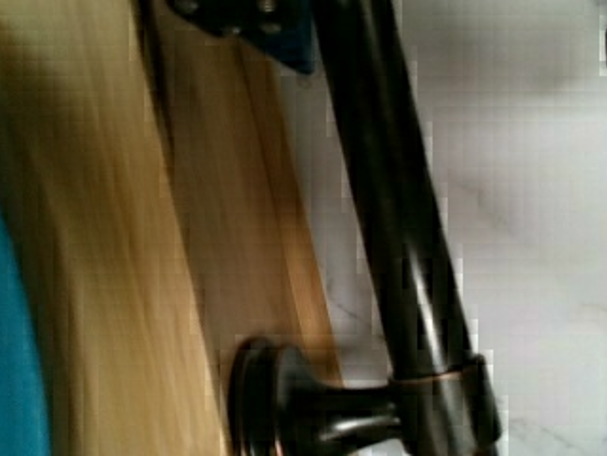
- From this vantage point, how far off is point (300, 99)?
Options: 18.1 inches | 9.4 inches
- 9.4 inches
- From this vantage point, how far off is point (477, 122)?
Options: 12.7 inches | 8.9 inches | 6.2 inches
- 8.9 inches
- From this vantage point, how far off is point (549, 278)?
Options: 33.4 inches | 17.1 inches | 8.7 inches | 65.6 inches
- 8.7 inches
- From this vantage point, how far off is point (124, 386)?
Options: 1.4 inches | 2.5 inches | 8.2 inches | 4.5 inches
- 4.5 inches
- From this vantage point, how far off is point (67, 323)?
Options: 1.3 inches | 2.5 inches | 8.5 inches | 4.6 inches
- 4.6 inches
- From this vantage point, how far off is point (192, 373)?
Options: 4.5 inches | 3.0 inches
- 4.5 inches
